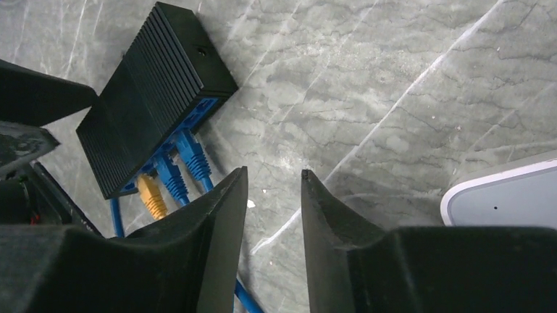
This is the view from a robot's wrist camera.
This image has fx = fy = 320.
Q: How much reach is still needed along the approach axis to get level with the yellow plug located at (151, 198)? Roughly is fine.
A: approx. 3 cm
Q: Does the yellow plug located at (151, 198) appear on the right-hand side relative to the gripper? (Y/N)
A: N
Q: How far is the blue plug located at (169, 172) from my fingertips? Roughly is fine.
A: approx. 9 cm
